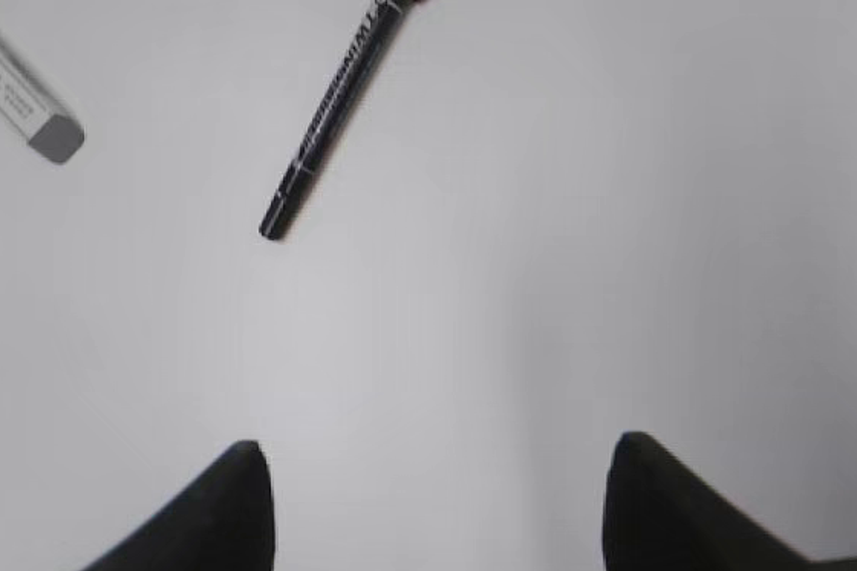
Query: how much to nudge the hand left or right for the grey-and-white eraser
Roughly is fine.
Result: left: 13 cm
Query: how much to nudge the hand left or right for the black pen
Roughly is fine.
Result: left: 4 cm
Query: how far do the fingers have to go forward to get to the black pen
Roughly is fine.
Result: approx. 16 cm
Query: Along the gripper's forward direction, how far do the fingertips have left to the grey-and-white eraser? Roughly is fine.
Result: approx. 18 cm
